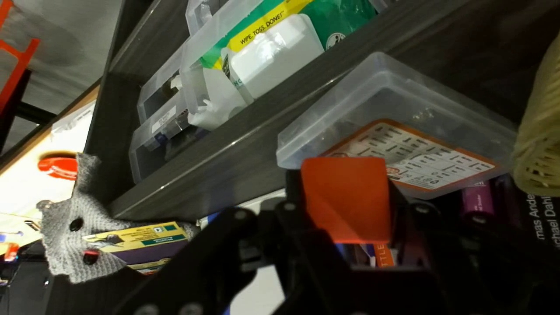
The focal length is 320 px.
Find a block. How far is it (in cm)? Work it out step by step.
Location: (348, 199)
Opposite edges: (345, 157), (346, 243)
Span in the image = sqrt((346 - 345)^2 + (243 - 157)^2) = 86 px
Real span ≈ 3.8 cm
Depth = focal length * real span / span in the image = 320 * 3.8 / 86 = 14.1 cm
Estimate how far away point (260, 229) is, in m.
0.119
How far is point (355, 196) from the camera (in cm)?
14.1
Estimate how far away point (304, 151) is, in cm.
20.9
